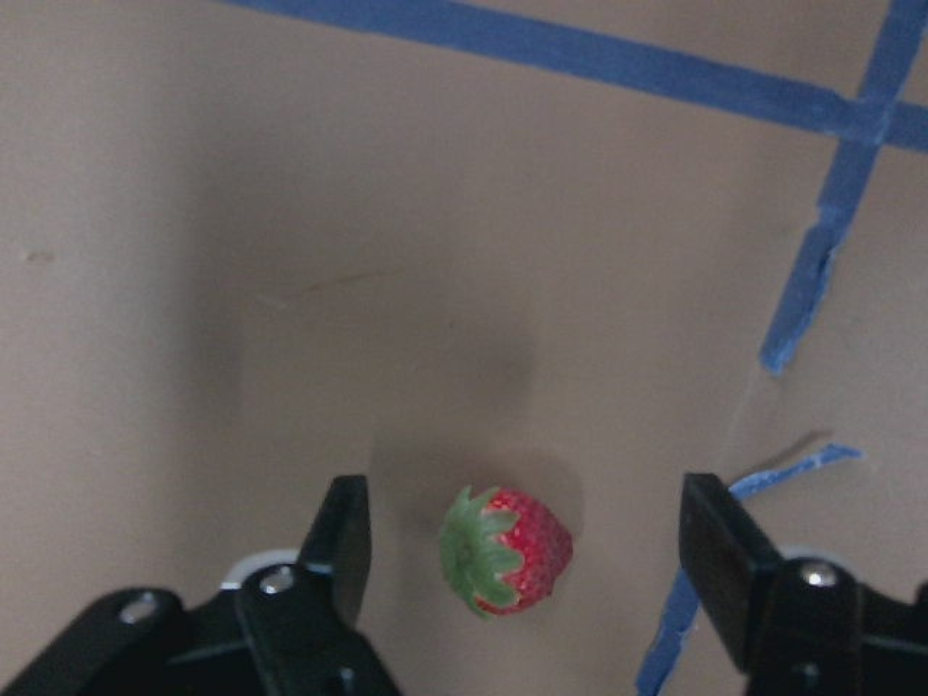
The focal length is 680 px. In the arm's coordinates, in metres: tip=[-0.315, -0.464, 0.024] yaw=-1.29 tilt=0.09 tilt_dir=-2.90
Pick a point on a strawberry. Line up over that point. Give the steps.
Strawberry: at (508, 547)
Spot straight below the gripper: (522, 484)
Offset right in the image ≈ -0.005 m
Offset up in the image ≈ -0.009 m
Image right, in the arm's axes = (cos(yaw), sin(yaw)) = (cos(-1.29), sin(-1.29)) = (0.277, -0.961)
Image up, in the arm's axes = (-sin(yaw), cos(yaw)) = (0.961, 0.277)
Move = offset right × image right + offset up × image up = -0.005 × (0.277, -0.961) + (-0.009) × (0.961, 0.277) = (-0.010, 0.002) m
Target = tip + move = (-0.315, -0.464) + (-0.010, 0.002) = (-0.325, -0.462) m
Length of the move = √((-0.010)² + 0.002²) = 0.010 m
Lined up already (within 0.02 m)? 0.010 < 0.02, so yes
